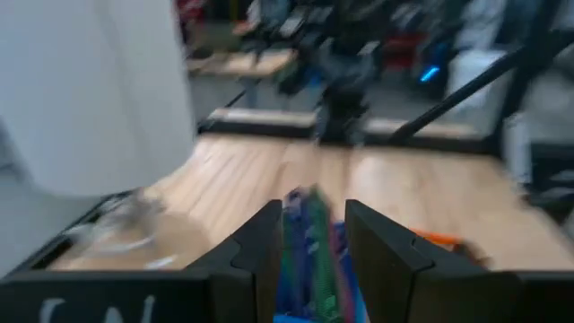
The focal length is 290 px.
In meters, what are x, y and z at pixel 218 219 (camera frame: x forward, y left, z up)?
(0.485, 0.118, -0.092)

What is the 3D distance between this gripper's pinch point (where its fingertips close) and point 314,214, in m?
0.243

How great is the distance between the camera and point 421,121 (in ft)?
2.232

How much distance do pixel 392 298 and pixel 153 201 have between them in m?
0.508

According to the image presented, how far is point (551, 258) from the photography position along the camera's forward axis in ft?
1.325

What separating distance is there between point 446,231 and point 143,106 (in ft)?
1.482

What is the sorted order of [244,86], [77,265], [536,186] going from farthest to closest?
[244,86] > [536,186] > [77,265]

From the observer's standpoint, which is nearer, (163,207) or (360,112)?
(163,207)

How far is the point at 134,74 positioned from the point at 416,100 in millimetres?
3164

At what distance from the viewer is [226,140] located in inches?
29.48

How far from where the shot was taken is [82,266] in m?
0.394

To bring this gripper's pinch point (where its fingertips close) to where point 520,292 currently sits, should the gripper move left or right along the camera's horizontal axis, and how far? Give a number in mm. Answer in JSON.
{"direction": "right", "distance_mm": 19}

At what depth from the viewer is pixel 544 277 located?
0.116 ft

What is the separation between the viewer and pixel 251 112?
2.963 ft

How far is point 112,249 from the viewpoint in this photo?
375 mm

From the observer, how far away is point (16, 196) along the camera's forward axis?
53.8 cm

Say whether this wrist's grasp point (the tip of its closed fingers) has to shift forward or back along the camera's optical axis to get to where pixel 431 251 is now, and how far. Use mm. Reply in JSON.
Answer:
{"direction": "back", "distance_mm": 43}

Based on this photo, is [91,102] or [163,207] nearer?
[91,102]

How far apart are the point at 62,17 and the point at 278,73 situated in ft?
6.040

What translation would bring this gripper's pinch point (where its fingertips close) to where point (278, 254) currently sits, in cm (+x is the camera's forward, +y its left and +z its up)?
(-1.9, 1.4, -0.9)

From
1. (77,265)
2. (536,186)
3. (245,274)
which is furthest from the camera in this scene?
(536,186)

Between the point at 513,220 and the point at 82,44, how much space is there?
60.7 cm

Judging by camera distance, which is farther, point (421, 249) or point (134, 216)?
point (134, 216)

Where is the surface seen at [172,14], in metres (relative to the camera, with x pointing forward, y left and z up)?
(0.251, 0.102, 0.130)

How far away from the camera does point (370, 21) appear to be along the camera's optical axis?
45.1cm

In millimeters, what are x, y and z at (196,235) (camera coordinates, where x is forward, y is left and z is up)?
(403, 128, -99)
